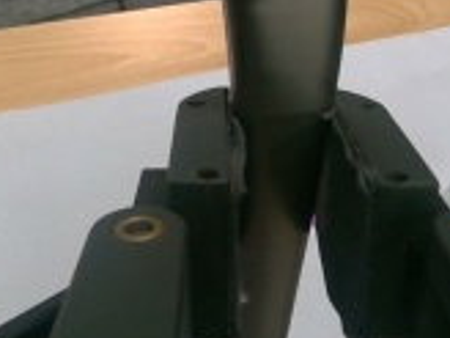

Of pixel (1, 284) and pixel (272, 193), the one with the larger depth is pixel (1, 284).
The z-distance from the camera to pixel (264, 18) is 3 in.
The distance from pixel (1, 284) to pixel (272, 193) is 8 in.
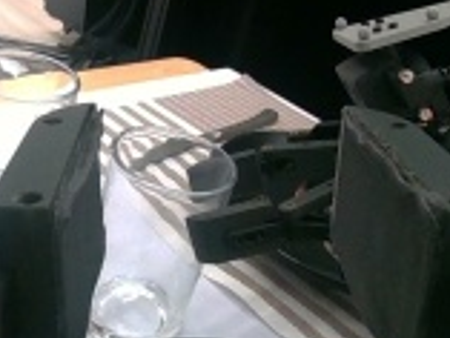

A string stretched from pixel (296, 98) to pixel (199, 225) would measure 55 in.
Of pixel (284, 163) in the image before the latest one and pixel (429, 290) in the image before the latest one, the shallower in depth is pixel (429, 290) in the image before the latest one.
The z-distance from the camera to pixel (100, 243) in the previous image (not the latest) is 3 in.
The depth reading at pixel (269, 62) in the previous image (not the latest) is 4 in.
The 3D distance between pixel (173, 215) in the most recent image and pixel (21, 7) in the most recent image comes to 99 in.
